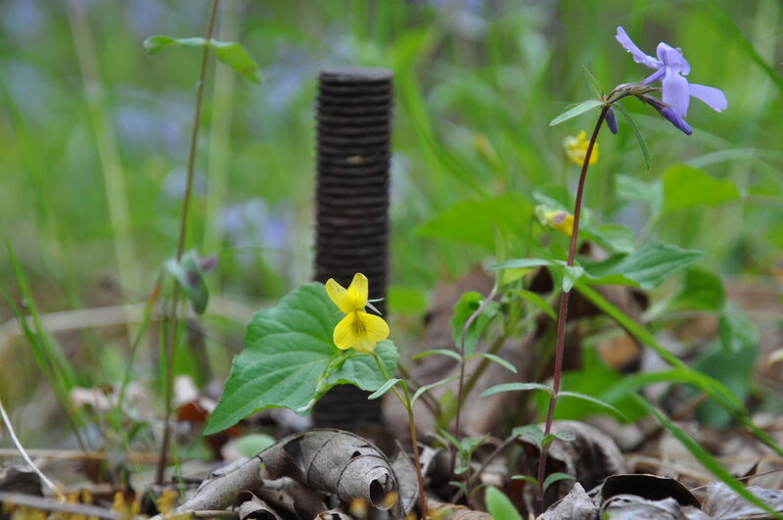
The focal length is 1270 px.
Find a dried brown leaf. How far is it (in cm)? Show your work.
Pixel: (334, 465)
Endpoints: (261, 451), (396, 482)
Apparent span = √((396 − 261)² + (482 − 451)²) = 139 px
True span ≈ 3.3 cm
Depth = focal length × true span ÷ apparent span = 1270 × 3.3 ÷ 139 = 30.2 cm
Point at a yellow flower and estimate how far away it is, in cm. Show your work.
Pixel: (355, 316)
Endpoints: (333, 278), (367, 352)
Apparent span = √((367 − 333)² + (352 − 278)²) = 81 px
True span ≈ 1.7 cm
Depth = focal length × true span ÷ apparent span = 1270 × 1.7 ÷ 81 = 26.7 cm
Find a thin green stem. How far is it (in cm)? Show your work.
Pixel: (566, 307)
Endpoints: (542, 510), (607, 105)
Apparent span = √((607 − 542)² + (510 − 105)²) = 410 px
True span ≈ 9.1 cm
Depth = focal length × true span ÷ apparent span = 1270 × 9.1 ÷ 410 = 28.2 cm
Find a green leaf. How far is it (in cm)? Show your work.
Pixel: (293, 359)
Endpoints: (205, 432), (391, 342)
Apparent span = √((391 − 205)² + (432 − 342)²) = 207 px
True span ≈ 4.8 cm
Depth = focal length × true span ÷ apparent span = 1270 × 4.8 ÷ 207 = 29.4 cm
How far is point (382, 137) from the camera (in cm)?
35.9
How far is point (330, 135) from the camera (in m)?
0.36
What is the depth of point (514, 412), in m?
0.37
